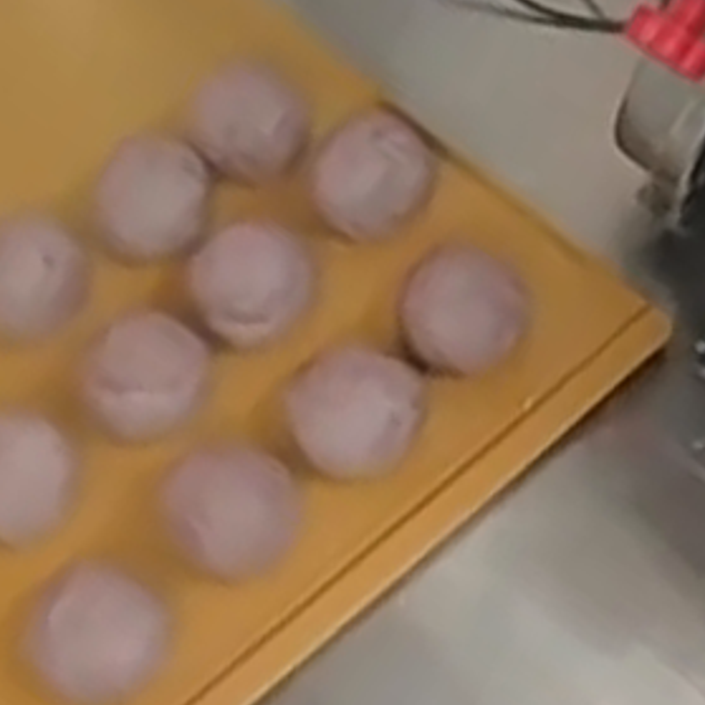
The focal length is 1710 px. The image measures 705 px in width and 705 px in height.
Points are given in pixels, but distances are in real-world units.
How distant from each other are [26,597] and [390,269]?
0.700 feet

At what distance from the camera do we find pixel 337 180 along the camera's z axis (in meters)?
0.733

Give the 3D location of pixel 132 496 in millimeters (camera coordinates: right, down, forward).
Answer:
(-90, 59, 696)

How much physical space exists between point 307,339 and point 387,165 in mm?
82

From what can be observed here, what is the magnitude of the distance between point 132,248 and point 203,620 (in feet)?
0.560

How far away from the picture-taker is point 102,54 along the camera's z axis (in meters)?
0.858

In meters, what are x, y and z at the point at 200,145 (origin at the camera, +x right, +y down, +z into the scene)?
(-0.067, -0.091, 0.767)

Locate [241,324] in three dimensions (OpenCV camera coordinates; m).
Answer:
(-0.046, -0.011, 0.708)

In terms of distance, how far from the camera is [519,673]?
2.136ft

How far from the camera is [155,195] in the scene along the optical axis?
73.9cm

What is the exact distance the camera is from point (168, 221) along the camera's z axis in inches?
29.00

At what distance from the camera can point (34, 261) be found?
0.720 m

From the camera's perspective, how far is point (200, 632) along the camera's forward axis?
0.658 m

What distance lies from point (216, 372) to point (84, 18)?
24.7 centimetres

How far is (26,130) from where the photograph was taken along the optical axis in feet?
2.752

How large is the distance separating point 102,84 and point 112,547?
0.268 m

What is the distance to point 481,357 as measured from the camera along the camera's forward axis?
696 millimetres
